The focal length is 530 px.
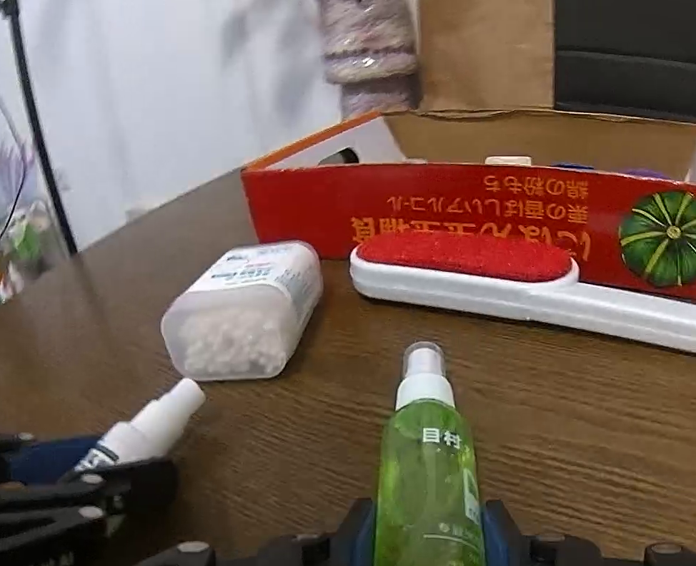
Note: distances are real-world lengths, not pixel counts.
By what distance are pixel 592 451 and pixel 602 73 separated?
0.498 metres

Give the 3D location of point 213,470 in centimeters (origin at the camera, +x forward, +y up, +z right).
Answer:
(20.7, -7.5, -5.8)

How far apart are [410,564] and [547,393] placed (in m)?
0.128

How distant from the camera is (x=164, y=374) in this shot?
0.929 feet

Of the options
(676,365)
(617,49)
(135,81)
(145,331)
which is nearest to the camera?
(676,365)

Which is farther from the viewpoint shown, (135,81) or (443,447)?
(135,81)

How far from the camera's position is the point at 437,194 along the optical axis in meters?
0.310

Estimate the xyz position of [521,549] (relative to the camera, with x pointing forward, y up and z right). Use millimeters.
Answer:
(92, -52, 34)

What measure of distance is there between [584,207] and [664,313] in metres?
0.078

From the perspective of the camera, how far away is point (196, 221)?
549 millimetres

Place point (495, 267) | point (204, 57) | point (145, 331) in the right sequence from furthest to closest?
1. point (204, 57)
2. point (145, 331)
3. point (495, 267)

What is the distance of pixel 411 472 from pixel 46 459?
145 millimetres

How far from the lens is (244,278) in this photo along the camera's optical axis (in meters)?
0.266

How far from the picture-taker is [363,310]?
0.989 ft

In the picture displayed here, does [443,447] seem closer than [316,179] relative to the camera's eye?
Yes

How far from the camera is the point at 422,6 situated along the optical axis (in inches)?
26.79

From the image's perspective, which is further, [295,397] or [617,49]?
[617,49]

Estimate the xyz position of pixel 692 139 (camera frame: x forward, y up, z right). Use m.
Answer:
(0.395, 0.145, 0.297)

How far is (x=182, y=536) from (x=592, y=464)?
0.157 m

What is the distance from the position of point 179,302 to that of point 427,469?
17.3cm

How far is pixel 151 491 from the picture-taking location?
0.175m

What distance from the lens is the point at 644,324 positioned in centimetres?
22.1

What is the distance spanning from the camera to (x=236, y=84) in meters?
0.994
